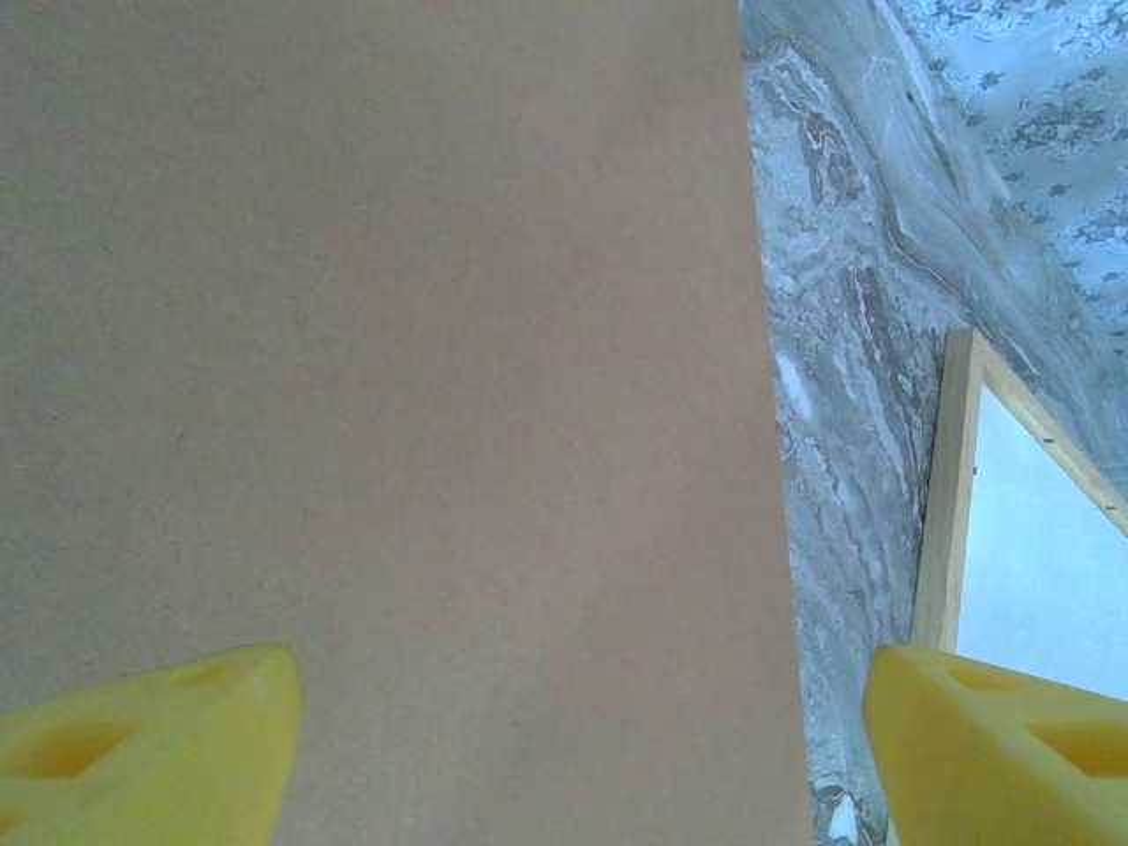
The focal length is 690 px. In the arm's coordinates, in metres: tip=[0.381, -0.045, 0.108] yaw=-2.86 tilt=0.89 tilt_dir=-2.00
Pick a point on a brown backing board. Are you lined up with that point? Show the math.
Brown backing board: pixel (388, 353)
Spot straight below the gripper: (339, 627)
Gap right in the picture ≈ 0.007 m
Gap up in the picture ≈ 0.069 m
Picture right, in the arm's axes = (cos(yaw), sin(yaw)) = (cos(-2.86), sin(-2.86)) = (-0.961, -0.278)
Picture up, in the arm's axes = (-sin(yaw), cos(yaw)) = (0.278, -0.961)
Move = gap right × picture right + gap up × picture up = 0.007 × (-0.961, -0.278) + 0.069 × (0.278, -0.961) = (0.012, -0.068) m
New position = tip + move = (0.381, -0.045) + (0.012, -0.068) = (0.393, -0.113) m
Distance to move = √(0.012² + (-0.068)²) = 0.069 m
Lined up (within 0.02 m)? 0.069 ≥ 0.02, so no
